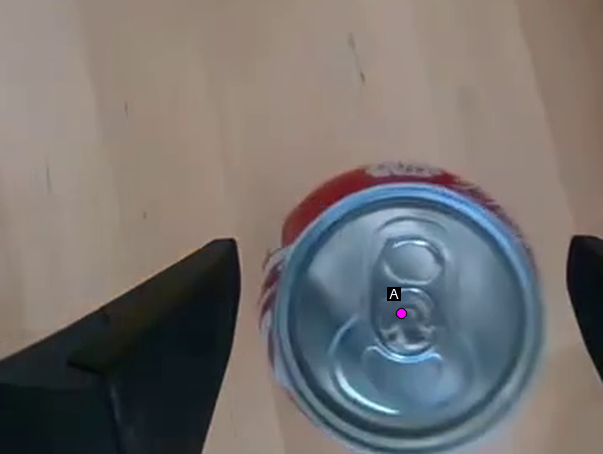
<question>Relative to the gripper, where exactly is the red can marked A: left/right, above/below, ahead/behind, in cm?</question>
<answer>right: 0.0cm / down: 1.1cm / forward: 0.0cm</answer>
